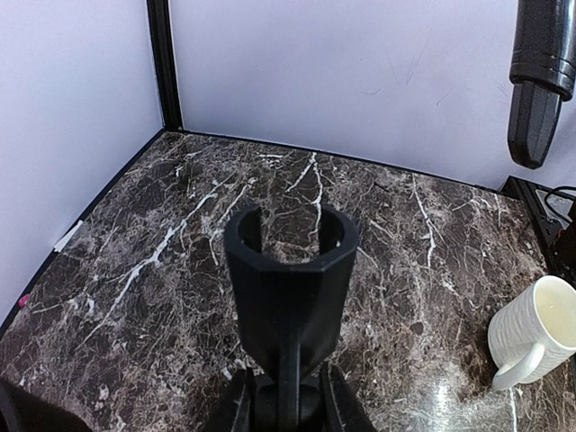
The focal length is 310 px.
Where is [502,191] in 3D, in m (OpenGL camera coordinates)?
(0.471, 0.055, -0.537)

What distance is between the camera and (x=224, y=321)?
0.302m

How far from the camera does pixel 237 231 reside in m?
0.084

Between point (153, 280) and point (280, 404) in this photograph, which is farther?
point (153, 280)

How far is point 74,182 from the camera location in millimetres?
396

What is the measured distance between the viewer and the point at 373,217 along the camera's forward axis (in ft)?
1.363

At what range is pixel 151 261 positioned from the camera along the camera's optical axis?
35.1 centimetres

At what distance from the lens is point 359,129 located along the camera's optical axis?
1.811ft

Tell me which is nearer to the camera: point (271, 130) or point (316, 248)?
point (316, 248)

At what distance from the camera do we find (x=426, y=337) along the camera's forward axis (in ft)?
0.954

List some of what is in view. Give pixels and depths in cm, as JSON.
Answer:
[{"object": "open-topped clip", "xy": [291, 270], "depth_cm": 6.7}]

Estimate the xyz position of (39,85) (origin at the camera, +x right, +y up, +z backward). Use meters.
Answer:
(-0.309, 0.169, -0.286)

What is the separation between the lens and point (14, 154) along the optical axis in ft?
0.909

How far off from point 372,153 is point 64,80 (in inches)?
21.51

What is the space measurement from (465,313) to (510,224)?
0.220 meters

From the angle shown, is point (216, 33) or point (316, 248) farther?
point (216, 33)

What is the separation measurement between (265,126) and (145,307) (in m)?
0.423

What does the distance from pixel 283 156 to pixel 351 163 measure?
115 mm
